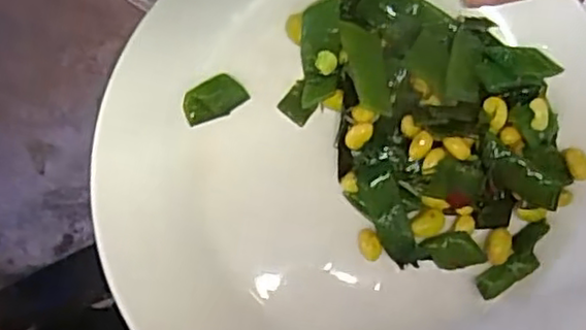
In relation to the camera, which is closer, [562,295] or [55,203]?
[562,295]

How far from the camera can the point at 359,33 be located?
0.307m

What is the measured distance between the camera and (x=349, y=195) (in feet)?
1.028

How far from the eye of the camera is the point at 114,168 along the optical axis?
0.307m

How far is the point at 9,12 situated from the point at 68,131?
23.5cm

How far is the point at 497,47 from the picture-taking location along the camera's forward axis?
0.318 metres

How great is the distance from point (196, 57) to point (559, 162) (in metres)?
0.175

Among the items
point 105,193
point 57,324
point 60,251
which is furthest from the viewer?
point 60,251

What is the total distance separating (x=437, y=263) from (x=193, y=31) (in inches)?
6.07

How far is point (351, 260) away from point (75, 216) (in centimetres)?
92.4

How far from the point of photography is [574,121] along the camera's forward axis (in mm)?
324

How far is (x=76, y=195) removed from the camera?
3.851 feet

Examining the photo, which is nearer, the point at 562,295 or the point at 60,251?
the point at 562,295

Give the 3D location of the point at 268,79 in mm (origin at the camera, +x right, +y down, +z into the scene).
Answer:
(-11, -40, 324)

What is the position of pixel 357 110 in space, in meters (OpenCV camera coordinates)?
(0.029, -0.024, 0.306)

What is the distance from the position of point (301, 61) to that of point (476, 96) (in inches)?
3.24

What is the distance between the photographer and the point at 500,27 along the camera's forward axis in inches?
12.51

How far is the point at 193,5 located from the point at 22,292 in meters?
0.635

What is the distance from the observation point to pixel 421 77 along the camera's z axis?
0.307 m

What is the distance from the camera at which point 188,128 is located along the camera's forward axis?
1.041 feet

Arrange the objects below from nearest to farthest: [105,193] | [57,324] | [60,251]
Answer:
[105,193]
[57,324]
[60,251]

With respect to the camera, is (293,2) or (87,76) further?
(87,76)

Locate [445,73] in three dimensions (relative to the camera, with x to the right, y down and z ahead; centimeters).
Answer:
(6.9, -4.2, 30.9)
